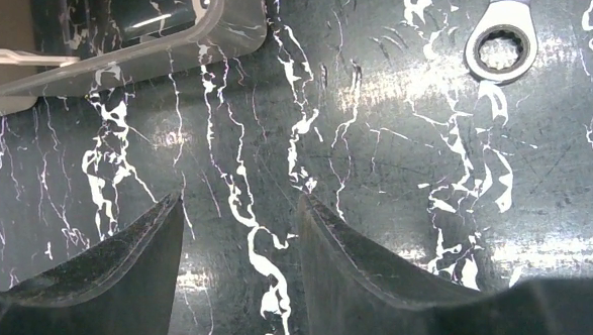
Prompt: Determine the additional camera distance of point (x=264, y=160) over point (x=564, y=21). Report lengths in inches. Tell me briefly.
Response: Close to 2.4 inches.

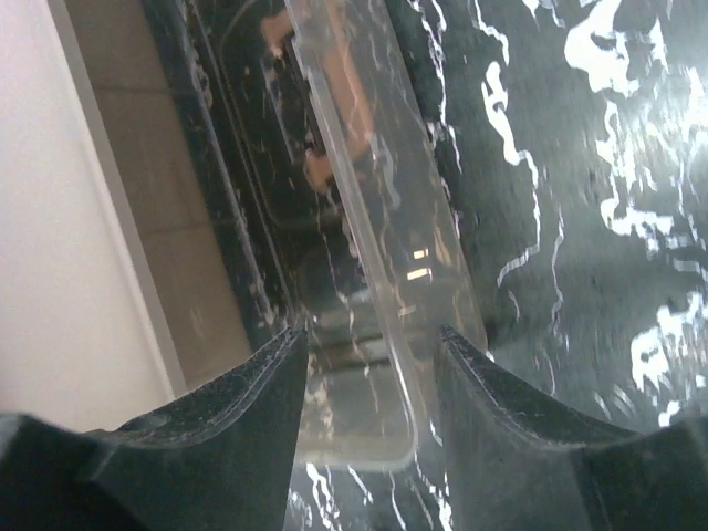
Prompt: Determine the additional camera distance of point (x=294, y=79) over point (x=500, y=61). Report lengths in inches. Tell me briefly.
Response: Close to 3.8 inches.

